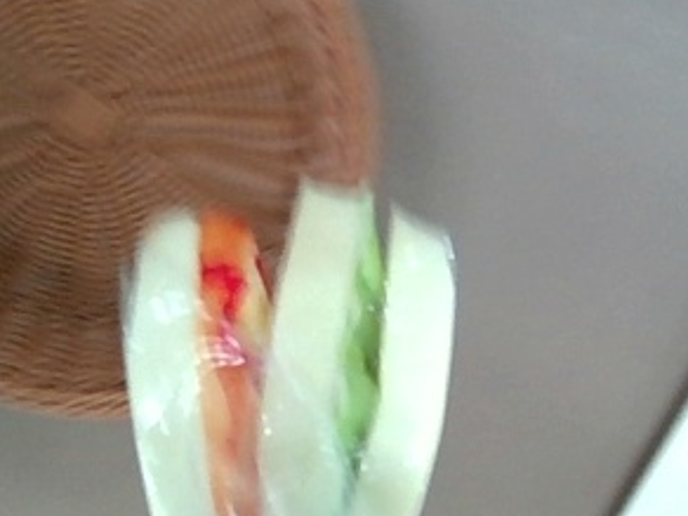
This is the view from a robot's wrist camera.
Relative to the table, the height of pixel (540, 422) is 0.0cm.
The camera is 46.7cm above the table.
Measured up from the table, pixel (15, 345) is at 3.4cm.
